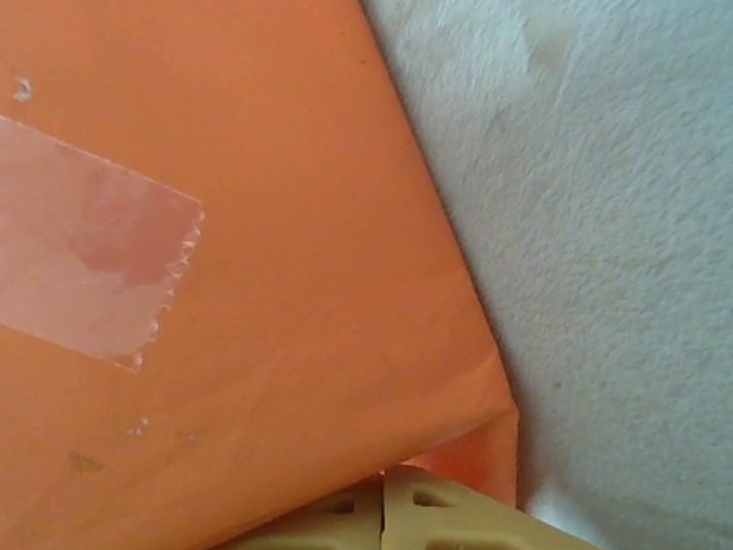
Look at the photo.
depth of the spot at pixel <680, 189>
I need it in millimeters.
62

At what distance from the camera does the spot at pixel <172, 144> appear? I need it in millimeters.
78

Please verify whether the lens is less than 120 mm from the spot at pixel <585, 424>.
yes

Is it more than 60 mm from the camera to the spot at pixel <272, 65>?
yes

What distance is there between the spot at pixel <172, 144> and the spot at pixel <272, 65>? I need it in millimeters.
18

Compute the depth of the spot at pixel <284, 299> in camera coordinates. I need it in millimeters.
77

In this picture, how far from the camera is the spot at pixel <588, 400>? I need it in millimeters.
81

